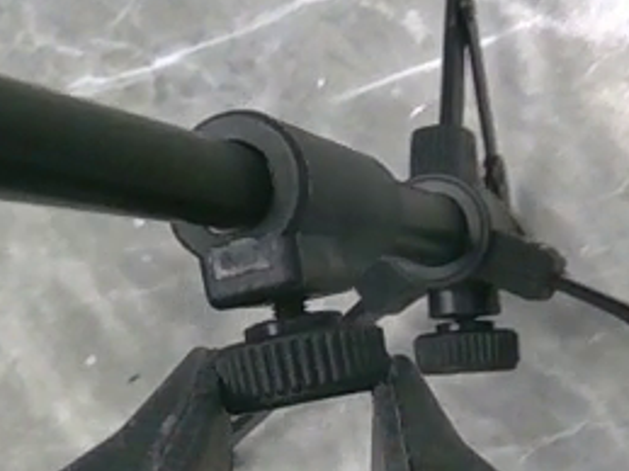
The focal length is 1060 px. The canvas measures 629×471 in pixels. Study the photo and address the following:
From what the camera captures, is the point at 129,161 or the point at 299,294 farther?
the point at 299,294

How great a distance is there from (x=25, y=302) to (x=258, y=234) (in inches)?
8.46

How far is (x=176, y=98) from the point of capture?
0.31 m

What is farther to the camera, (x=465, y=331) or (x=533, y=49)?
(x=533, y=49)

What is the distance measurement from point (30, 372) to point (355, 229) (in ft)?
0.69

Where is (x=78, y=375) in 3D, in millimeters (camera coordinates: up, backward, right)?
(-42, -319, -71)

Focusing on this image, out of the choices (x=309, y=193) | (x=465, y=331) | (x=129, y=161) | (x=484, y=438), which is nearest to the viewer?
(x=129, y=161)

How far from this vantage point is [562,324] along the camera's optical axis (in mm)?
266

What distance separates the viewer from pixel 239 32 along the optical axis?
1.003 feet

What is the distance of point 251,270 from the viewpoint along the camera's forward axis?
0.13m

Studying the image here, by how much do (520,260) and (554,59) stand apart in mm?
78

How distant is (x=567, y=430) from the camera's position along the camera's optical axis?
26.3 cm

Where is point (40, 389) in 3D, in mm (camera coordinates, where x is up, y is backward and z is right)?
(-47, -324, -84)

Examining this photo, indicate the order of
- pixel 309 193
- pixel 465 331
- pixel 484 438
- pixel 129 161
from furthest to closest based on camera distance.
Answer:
pixel 484 438 → pixel 465 331 → pixel 309 193 → pixel 129 161

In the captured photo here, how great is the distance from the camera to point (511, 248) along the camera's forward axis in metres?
0.21

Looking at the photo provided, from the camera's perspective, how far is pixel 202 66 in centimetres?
30.9

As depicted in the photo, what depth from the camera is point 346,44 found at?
293 millimetres

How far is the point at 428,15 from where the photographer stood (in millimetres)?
284

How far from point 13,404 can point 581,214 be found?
0.18 metres

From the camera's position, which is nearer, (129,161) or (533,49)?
(129,161)

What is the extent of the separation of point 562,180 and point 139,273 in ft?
0.41

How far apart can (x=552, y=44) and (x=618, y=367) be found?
0.08 meters

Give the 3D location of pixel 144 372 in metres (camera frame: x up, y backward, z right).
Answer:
(-0.040, -0.310, -0.050)
